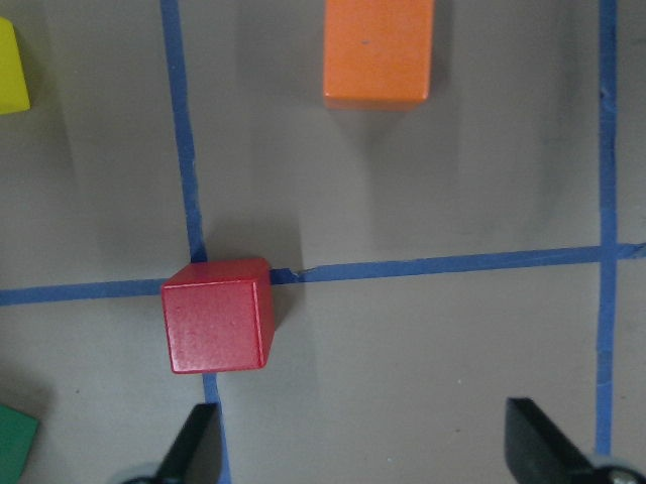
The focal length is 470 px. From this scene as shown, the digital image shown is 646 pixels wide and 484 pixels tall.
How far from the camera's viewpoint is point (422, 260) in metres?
0.28

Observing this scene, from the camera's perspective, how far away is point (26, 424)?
29.3cm

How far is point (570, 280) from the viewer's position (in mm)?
282

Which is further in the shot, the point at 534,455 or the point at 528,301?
the point at 528,301

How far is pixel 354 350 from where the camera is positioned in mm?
291

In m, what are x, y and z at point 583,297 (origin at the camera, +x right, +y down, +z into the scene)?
(0.157, 0.034, 0.284)

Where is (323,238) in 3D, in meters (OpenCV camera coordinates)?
(-0.001, -0.002, 0.280)

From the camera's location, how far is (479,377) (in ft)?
0.96

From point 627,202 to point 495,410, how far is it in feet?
0.49

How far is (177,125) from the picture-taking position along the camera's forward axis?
0.27m

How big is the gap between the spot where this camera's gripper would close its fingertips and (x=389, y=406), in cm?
14.7

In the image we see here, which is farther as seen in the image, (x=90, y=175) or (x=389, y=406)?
(x=389, y=406)

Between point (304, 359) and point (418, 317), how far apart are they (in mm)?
75

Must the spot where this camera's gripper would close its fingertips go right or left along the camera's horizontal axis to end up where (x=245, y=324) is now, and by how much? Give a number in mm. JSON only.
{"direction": "left", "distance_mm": 52}

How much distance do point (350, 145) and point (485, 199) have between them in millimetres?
85

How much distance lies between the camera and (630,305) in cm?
28.4

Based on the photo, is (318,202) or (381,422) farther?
(381,422)

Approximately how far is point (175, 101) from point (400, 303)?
17.7cm

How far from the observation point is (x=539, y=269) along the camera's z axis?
0.28m

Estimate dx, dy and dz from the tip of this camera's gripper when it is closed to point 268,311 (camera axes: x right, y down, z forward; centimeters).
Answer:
(-4.4, -1.8, 10.7)

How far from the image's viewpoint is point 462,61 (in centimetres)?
26.2

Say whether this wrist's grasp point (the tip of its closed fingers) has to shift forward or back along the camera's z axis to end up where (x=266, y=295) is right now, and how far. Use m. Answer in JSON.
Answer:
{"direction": "forward", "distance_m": 0.107}

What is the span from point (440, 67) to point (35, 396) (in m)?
0.32

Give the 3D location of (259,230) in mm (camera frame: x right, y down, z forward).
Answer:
(-39, -7, 280)

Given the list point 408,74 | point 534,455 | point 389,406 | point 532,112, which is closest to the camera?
point 534,455

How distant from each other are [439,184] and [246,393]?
176 millimetres

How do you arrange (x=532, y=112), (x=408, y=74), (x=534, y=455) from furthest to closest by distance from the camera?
(x=532, y=112), (x=408, y=74), (x=534, y=455)
